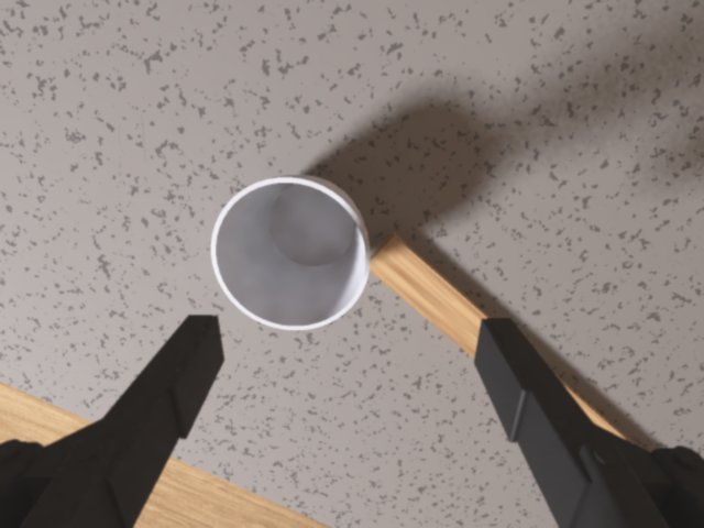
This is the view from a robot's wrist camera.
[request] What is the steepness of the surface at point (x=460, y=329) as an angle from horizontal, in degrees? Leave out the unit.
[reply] 0
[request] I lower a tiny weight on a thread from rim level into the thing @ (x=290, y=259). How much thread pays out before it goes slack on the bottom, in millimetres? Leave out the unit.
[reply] 58
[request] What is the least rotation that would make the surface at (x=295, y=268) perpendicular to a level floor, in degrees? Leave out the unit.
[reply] 12
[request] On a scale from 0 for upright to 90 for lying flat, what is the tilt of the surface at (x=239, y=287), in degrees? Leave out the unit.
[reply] 2
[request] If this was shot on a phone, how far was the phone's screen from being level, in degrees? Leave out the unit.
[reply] 19
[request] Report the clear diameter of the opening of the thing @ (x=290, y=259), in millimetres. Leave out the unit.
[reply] 60
